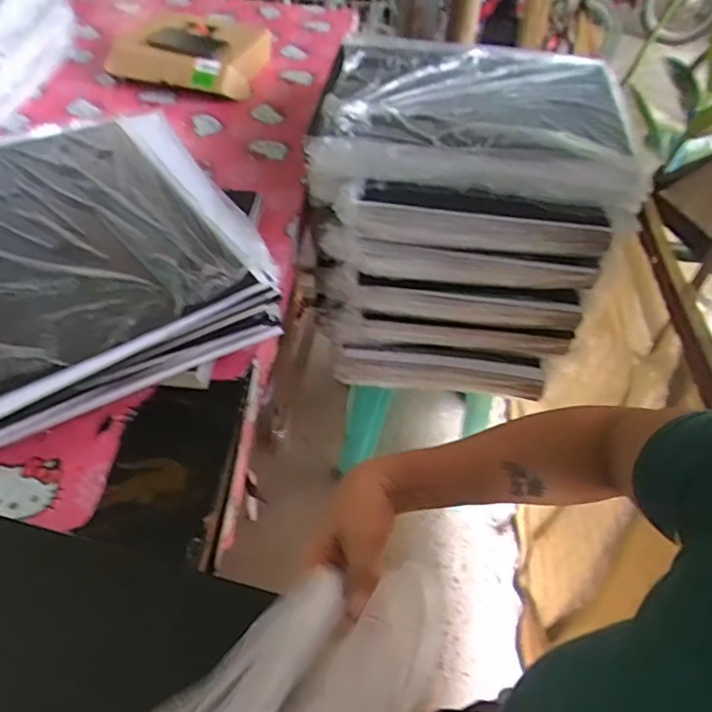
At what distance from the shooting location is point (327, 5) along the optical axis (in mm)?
1782

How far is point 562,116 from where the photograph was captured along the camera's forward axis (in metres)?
1.019

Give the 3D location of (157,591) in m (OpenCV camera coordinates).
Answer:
(-0.195, 0.232, 0.564)

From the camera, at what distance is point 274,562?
144.3 cm

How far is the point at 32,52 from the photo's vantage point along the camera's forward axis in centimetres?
116.8

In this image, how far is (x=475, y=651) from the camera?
4.672 feet

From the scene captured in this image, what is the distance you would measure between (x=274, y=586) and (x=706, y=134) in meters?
1.800

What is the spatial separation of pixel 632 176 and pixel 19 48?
3.772 ft

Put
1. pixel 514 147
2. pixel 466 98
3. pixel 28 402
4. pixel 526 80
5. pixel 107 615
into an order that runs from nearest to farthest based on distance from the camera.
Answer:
pixel 107 615 → pixel 28 402 → pixel 514 147 → pixel 466 98 → pixel 526 80

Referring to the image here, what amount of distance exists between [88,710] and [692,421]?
1.817 feet

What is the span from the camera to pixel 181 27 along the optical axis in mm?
1291

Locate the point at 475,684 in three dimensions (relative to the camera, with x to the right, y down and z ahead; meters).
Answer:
(0.284, 0.783, 1.371)

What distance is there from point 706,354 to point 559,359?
1.287 feet

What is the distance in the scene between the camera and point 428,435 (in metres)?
1.902

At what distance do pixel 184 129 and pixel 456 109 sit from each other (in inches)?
21.97

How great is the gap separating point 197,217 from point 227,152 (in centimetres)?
38.1

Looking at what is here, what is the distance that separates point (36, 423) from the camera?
64.4 centimetres

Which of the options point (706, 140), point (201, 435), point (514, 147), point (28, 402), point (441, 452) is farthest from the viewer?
point (706, 140)

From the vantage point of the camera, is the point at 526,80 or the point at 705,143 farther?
the point at 705,143

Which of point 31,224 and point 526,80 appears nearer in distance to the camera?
point 31,224

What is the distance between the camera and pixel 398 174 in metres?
0.893

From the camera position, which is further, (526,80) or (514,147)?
(526,80)

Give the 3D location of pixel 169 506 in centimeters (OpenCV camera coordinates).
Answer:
(-20.5, 16.5, 63.0)
